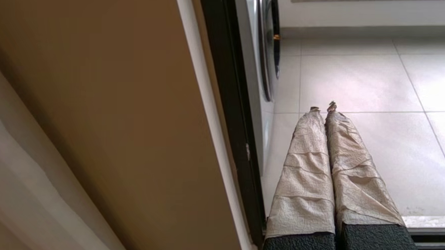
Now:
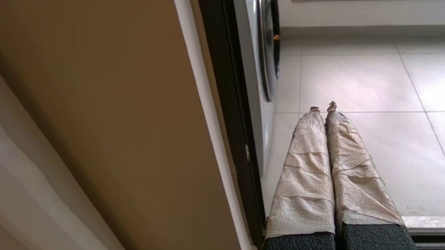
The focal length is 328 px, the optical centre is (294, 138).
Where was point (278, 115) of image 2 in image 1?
[278, 115]
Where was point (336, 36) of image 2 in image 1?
[335, 37]
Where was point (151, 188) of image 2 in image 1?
[152, 187]
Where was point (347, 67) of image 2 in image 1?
[346, 67]
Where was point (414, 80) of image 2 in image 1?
[413, 80]
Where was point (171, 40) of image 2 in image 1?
[173, 39]
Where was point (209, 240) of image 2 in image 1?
[210, 240]
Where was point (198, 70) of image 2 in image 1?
[200, 69]
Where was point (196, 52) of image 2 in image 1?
[197, 50]
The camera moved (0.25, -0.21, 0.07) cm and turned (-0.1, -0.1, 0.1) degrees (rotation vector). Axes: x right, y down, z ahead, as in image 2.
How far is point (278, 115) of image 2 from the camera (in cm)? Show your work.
Same point in image 1: (278, 115)
Lens distortion: small
Without the rotation = (278, 115) rotated by (0.1, 0.1, -0.1) degrees = (279, 114)
Shift in x = 279 - 278 = 1 px, too small to triangulate
Depth by eye: about 152.3 cm
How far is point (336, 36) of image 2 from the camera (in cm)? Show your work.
Same point in image 1: (335, 37)
Lens distortion: small
Without the rotation = (335, 37) rotated by (0.1, 0.1, -0.1) degrees = (335, 36)
Shift in x = 335 - 336 = -1 px, too small to triangulate
Depth by eye: about 201.0 cm
